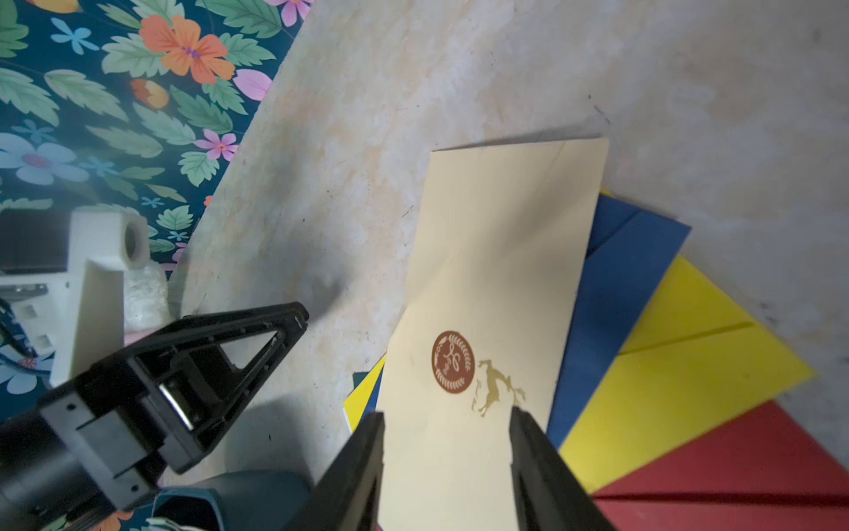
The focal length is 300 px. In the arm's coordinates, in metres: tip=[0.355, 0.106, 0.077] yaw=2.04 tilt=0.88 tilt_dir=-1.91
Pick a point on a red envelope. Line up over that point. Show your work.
Red envelope: at (734, 459)
Going straight down, the gripper lands at: (520, 386)
Gap right in the picture ≈ 0.073 m
Gap up in the picture ≈ -0.010 m
Picture right, in the arm's axes = (cos(yaw), sin(yaw)) = (cos(2.04), sin(2.04)) = (-0.452, 0.892)
Picture up, in the arm's axes = (-sin(yaw), cos(yaw)) = (-0.892, -0.452)
Move = gap right × picture right + gap up × picture up = 0.073 × (-0.452, 0.892) + (-0.010) × (-0.892, -0.452) = (-0.024, 0.070) m
New position = tip + move = (0.355, 0.106) + (-0.024, 0.070) = (0.331, 0.176) m
Length of the move = √((-0.024)² + 0.070²) = 0.074 m
Lined up before moving (within 0.02 m)? 0.074 ≥ 0.02, so no
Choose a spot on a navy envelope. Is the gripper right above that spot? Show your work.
Navy envelope: at (616, 258)
Going straight down, the gripper lands at: (520, 386)
Gap right in the picture ≈ 0.042 m
Gap up in the picture ≈ 0.055 m
Picture right, in the arm's axes = (cos(yaw), sin(yaw)) = (cos(2.04), sin(2.04)) = (-0.452, 0.892)
Picture up, in the arm's axes = (-sin(yaw), cos(yaw)) = (-0.892, -0.452)
Move = gap right × picture right + gap up × picture up = 0.042 × (-0.452, 0.892) + 0.055 × (-0.892, -0.452) = (-0.068, 0.013) m
New position = tip + move = (0.355, 0.106) + (-0.068, 0.013) = (0.287, 0.119) m
Length of the move = √((-0.068)² + 0.013²) = 0.069 m
Lined up (within 0.02 m)? 0.069 ≥ 0.02, so no
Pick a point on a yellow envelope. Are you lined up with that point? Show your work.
Yellow envelope: at (679, 358)
Going straight down, the gripper lands at: (520, 386)
Gap right in the picture ≈ 0.061 m
Gap up in the picture ≈ 0.018 m
Picture right, in the arm's axes = (cos(yaw), sin(yaw)) = (cos(2.04), sin(2.04)) = (-0.452, 0.892)
Picture up, in the arm's axes = (-sin(yaw), cos(yaw)) = (-0.892, -0.452)
Move = gap right × picture right + gap up × picture up = 0.061 × (-0.452, 0.892) + 0.018 × (-0.892, -0.452) = (-0.044, 0.046) m
New position = tip + move = (0.355, 0.106) + (-0.044, 0.046) = (0.311, 0.152) m
Length of the move = √((-0.044)² + 0.046²) = 0.064 m
Lined up (within 0.02 m)? 0.064 ≥ 0.02, so no
